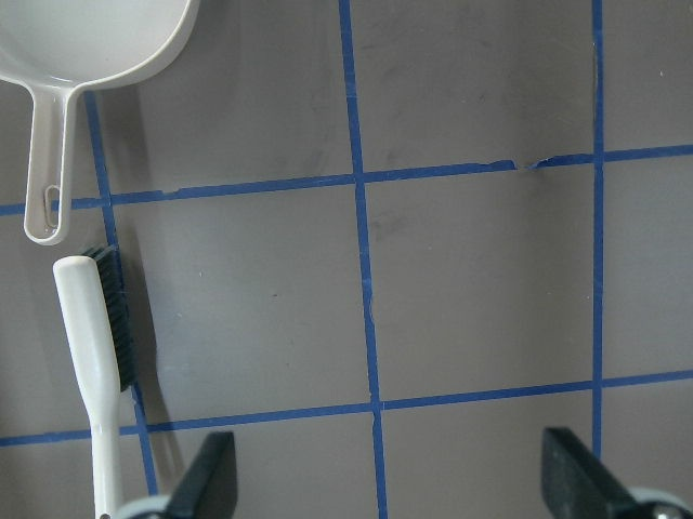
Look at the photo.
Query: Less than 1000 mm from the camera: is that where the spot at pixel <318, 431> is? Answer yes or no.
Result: yes
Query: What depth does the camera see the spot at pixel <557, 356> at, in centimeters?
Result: 52.9 cm
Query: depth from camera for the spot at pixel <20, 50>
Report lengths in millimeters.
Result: 454 mm
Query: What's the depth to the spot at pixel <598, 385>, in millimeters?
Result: 537 mm
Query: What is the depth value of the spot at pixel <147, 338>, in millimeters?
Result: 505 mm
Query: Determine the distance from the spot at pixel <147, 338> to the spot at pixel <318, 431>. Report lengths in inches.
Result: 7.9 in
